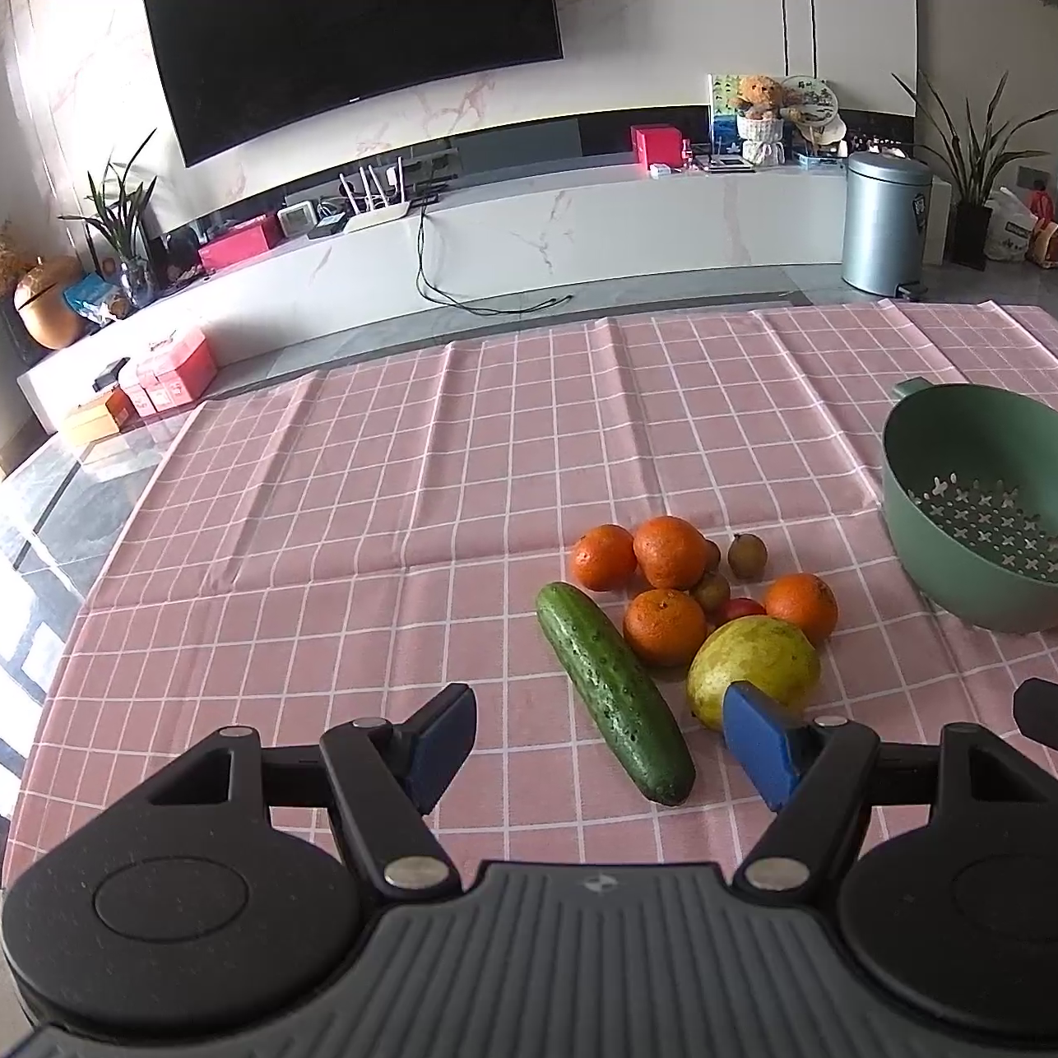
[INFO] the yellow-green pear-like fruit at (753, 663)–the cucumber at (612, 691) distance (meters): 0.07
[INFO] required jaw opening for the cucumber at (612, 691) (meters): 0.04
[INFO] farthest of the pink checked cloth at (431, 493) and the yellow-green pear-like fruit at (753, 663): pink checked cloth
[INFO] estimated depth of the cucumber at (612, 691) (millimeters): 307
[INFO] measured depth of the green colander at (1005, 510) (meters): 0.40
